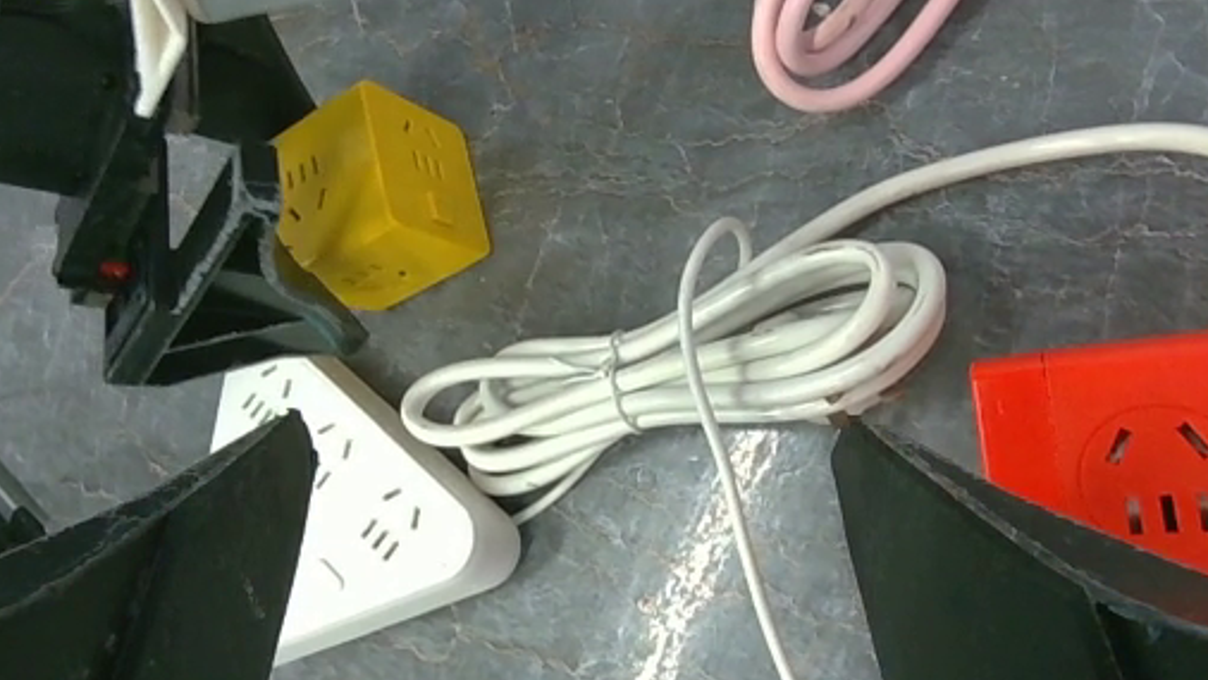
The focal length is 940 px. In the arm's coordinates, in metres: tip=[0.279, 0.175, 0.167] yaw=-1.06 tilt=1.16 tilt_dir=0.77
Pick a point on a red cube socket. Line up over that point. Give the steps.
Red cube socket: pixel (1151, 454)
Spot straight below the gripper: (840, 479)
Offset right in the picture: about 0.080 m
Offset up in the picture: about 0.000 m
Picture right, in the arm's axes = (cos(yaw), sin(yaw)) = (cos(-1.06), sin(-1.06)) = (0.489, -0.872)
Picture up, in the arm's axes = (-sin(yaw), cos(yaw)) = (0.872, 0.489)
Move = offset right * picture right + offset up * picture up = 0.080 * (0.489, -0.872) + 0.000 * (0.872, 0.489) = (0.039, -0.070) m
New position = tip + move = (0.279, 0.175) + (0.039, -0.070) = (0.318, 0.105) m
Distance to move = sqrt(0.039^2 + (-0.070)^2) = 0.080 m
Lined up already (within 0.02 m)? 0.080 >= 0.02, so no
